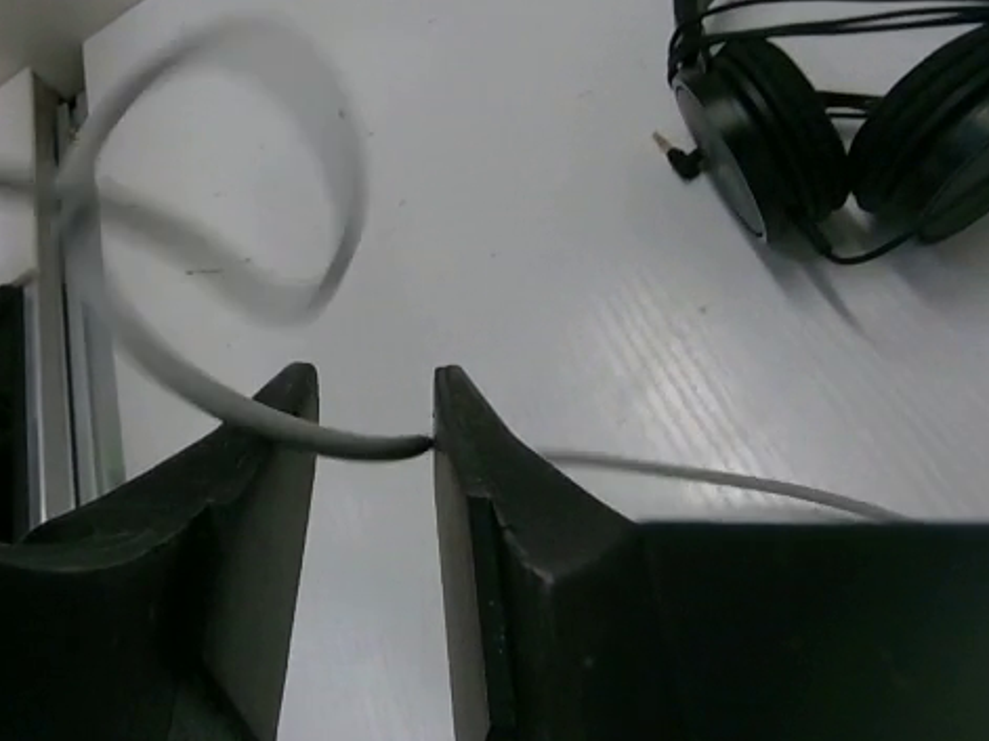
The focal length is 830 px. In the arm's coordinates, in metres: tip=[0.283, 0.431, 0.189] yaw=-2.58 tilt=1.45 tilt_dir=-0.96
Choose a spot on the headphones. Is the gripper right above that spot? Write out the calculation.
Headphones: pixel (962, 131)
Going straight down, the gripper lands at: (596, 576)
Offset right in the image ≈ 0.132 m
Offset up in the image ≈ 0.094 m
Image right, in the arm's axes = (cos(yaw), sin(yaw)) = (cos(-2.58), sin(-2.58)) = (-0.846, -0.533)
Image up, in the arm's axes = (-sin(yaw), cos(yaw)) = (0.533, -0.846)
Move = offset right × image right + offset up × image up = 0.132 × (-0.846, -0.533) + 0.094 × (0.533, -0.846) = (-0.062, -0.150) m
Target = tip + move = (0.283, 0.431) + (-0.062, -0.150) = (0.221, 0.281) m
Distance to move = √((-0.062)² + (-0.150)²) = 0.162 m
Lined up (within 0.02 m)? 0.162 ≥ 0.02, so no
